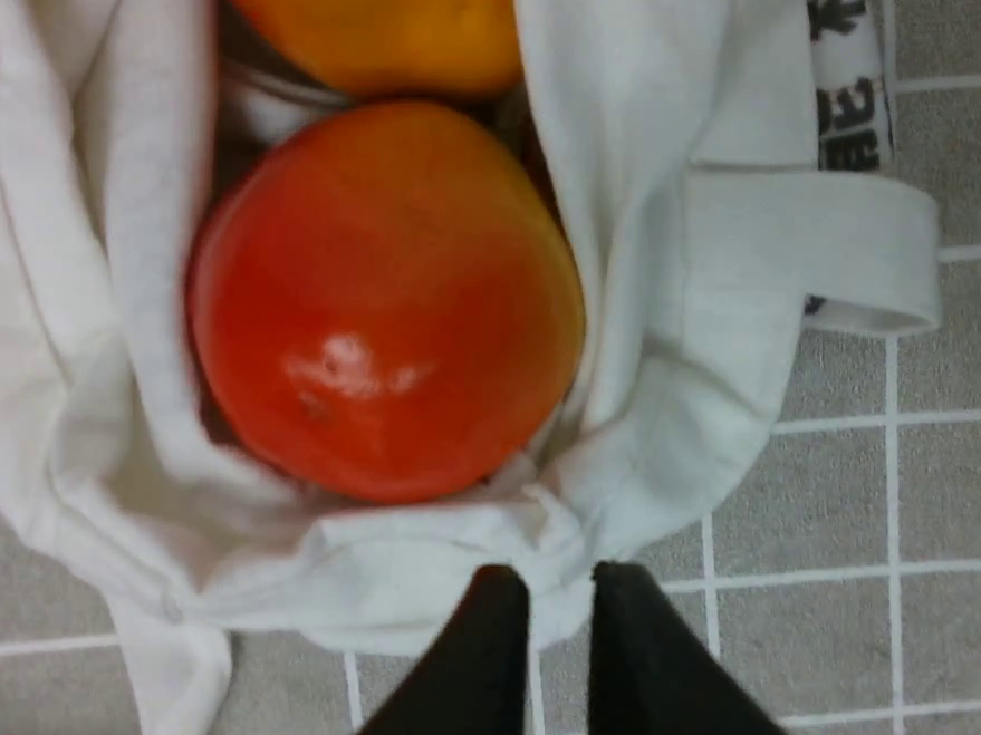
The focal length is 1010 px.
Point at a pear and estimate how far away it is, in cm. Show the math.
Position in the image: (380, 26)
Edge pixels: (261, 36), (517, 36)
Apparent span = 517 − 261 = 256 px
Actual span ≈ 4.3 cm
Depth = focal length × actual span ÷ apparent span = 1010 × 4.3 ÷ 256 = 17.0 cm
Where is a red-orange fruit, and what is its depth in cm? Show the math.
Position in the image: (385, 300)
Edge pixels: (288, 142), (480, 480)
Apparent span = √((480 − 288)² + (480 − 142)²) = 389 px
Actual span ≈ 6.9 cm
Depth = focal length × actual span ÷ apparent span = 1010 × 6.9 ÷ 389 = 17.9 cm
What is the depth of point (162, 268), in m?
0.186
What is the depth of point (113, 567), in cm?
18.5
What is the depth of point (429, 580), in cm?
19.0
